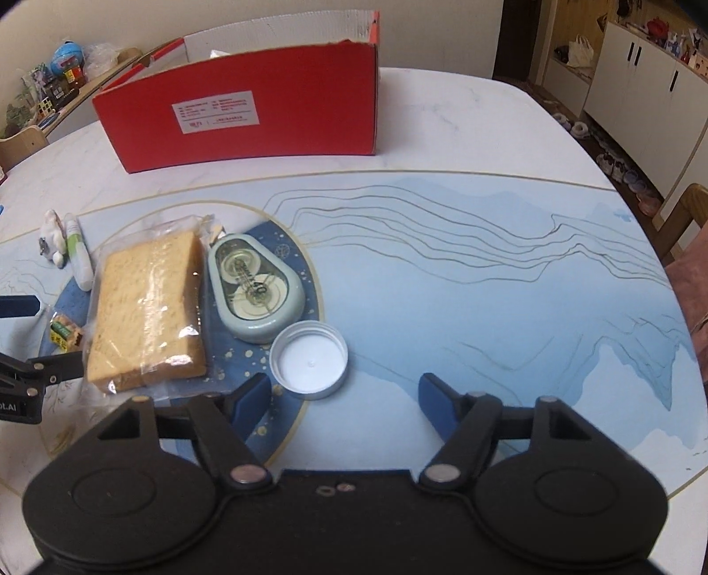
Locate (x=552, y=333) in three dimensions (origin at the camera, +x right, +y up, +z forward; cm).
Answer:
(13.1, -2.0, 18.1)

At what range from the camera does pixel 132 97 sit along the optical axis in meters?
0.213

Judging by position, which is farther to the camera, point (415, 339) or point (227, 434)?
point (415, 339)

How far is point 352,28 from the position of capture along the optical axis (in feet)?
1.041

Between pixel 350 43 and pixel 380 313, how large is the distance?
0.636ft

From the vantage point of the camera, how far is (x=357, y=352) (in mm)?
182

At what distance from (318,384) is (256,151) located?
0.750ft

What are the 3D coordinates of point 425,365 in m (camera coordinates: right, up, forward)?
(0.043, -0.035, 0.176)

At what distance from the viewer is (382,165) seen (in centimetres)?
27.2

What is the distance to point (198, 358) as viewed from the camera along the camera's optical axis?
0.167m

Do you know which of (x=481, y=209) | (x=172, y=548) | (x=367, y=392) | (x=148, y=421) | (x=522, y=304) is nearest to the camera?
(x=172, y=548)

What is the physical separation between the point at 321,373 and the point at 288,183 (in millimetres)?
170

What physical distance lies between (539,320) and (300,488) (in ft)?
0.621

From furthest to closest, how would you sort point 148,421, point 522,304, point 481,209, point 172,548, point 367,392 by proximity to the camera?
1. point 481,209
2. point 522,304
3. point 367,392
4. point 148,421
5. point 172,548

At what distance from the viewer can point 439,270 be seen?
0.209 meters

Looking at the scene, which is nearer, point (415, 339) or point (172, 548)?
point (172, 548)

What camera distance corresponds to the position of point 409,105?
338 mm

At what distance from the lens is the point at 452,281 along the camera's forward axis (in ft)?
0.669

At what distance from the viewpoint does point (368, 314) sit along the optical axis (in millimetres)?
195

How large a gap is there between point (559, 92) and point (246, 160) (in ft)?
9.501

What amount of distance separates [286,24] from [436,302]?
0.409 metres

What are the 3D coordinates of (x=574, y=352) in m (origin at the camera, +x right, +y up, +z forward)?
(0.145, -0.032, 0.173)

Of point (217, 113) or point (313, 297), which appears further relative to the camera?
point (217, 113)
